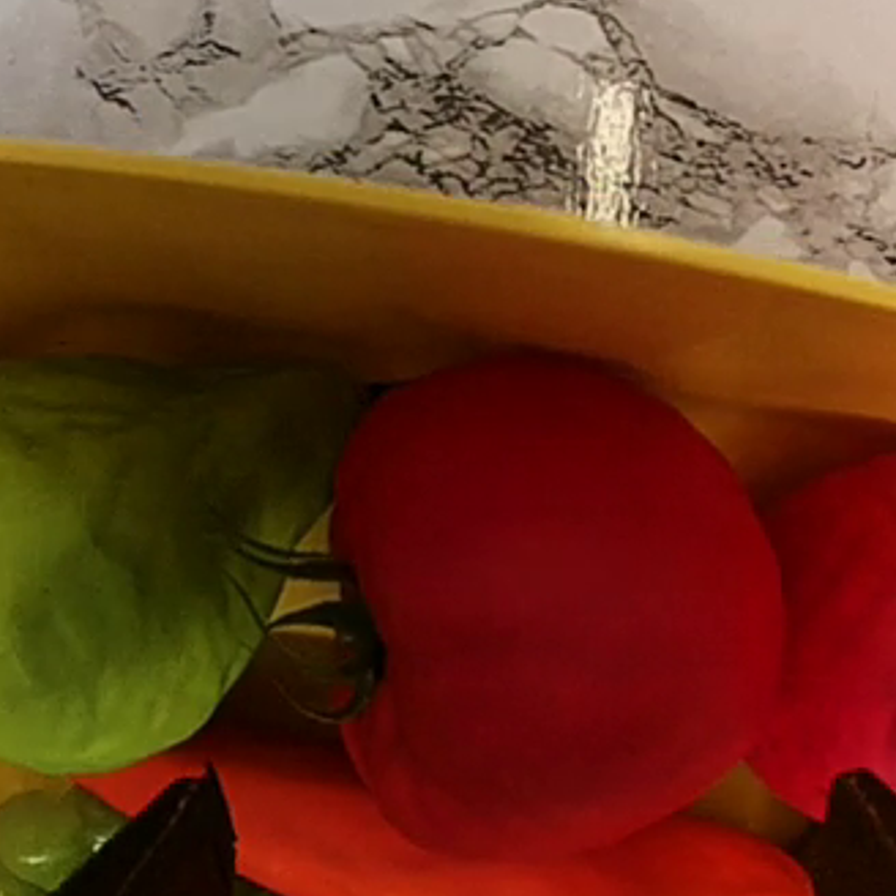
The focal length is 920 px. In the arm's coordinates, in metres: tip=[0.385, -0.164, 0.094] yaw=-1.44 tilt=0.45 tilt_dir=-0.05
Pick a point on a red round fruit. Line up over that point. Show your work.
Red round fruit: pixel (553, 602)
Spot straight below the gripper: (512, 767)
Gap right in the image ≈ 0.006 m
Gap up in the image ≈ 0.023 m
Image right, in the arm's axes = (cos(yaw), sin(yaw)) = (cos(-1.44), sin(-1.44)) = (0.130, -0.991)
Image up, in the arm's axes = (-sin(yaw), cos(yaw)) = (0.991, 0.130)
Move = gap right × image right + gap up × image up = 0.006 × (0.130, -0.991) + 0.023 × (0.991, 0.130) = (0.024, -0.003) m
New position = tip + move = (0.385, -0.164) + (0.024, -0.003) = (0.409, -0.167) m
Length of the move = √(0.024² + (-0.003)²) = 0.024 m
Already lined up (within 0.02 m)? 0.024 ≥ 0.02, so no
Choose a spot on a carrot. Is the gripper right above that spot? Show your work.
Carrot: pixel (441, 878)
Spot straight below the gripper: (512, 767)
Gap right in the image ≈ -0.010 m
Gap up in the image ≈ -0.037 m
Image right, in the arm's axes = (cos(yaw), sin(yaw)) = (cos(-1.44), sin(-1.44)) = (0.130, -0.991)
Image up, in the arm's axes = (-sin(yaw), cos(yaw)) = (0.991, 0.130)
Move = gap right × image right + gap up × image up = -0.010 × (0.130, -0.991) + (-0.037) × (0.991, 0.130) = (-0.038, 0.005) m
New position = tip + move = (0.385, -0.164) + (-0.038, 0.005) = (0.347, -0.159) m
Length of the move = √((-0.038)² + 0.005²) = 0.038 m
Lined up (within 0.02 m)? 0.038 ≥ 0.02, so no
